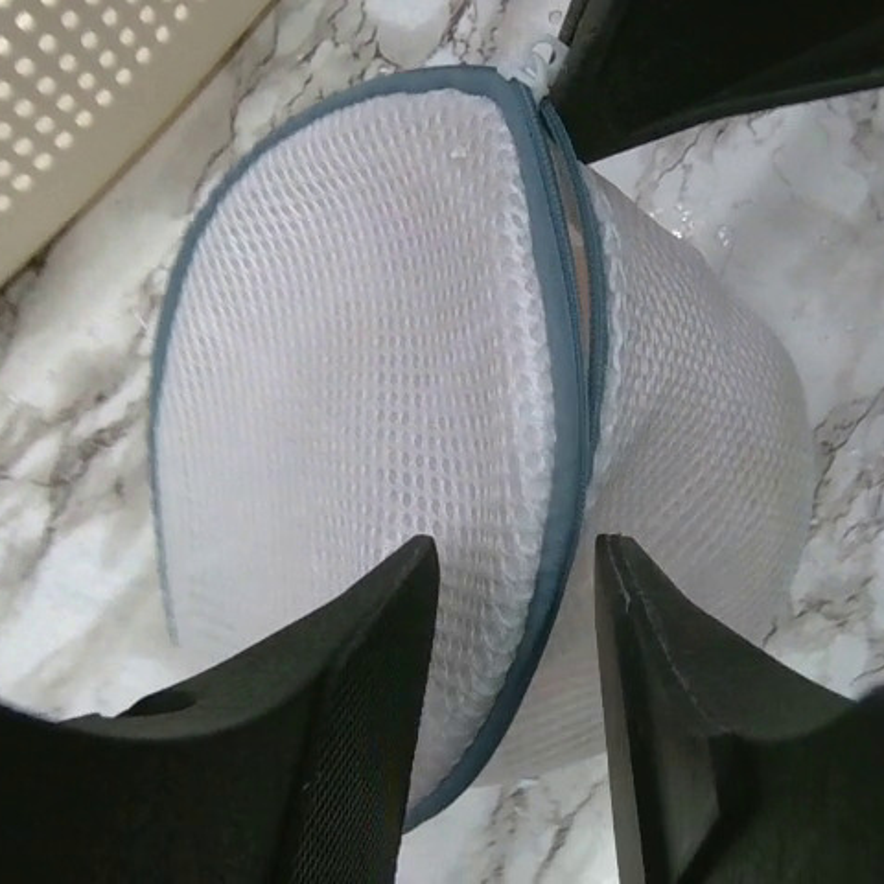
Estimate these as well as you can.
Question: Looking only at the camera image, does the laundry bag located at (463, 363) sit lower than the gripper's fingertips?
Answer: no

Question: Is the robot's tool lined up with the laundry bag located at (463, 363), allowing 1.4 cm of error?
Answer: no

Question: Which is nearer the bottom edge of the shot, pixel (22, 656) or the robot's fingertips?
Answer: pixel (22, 656)

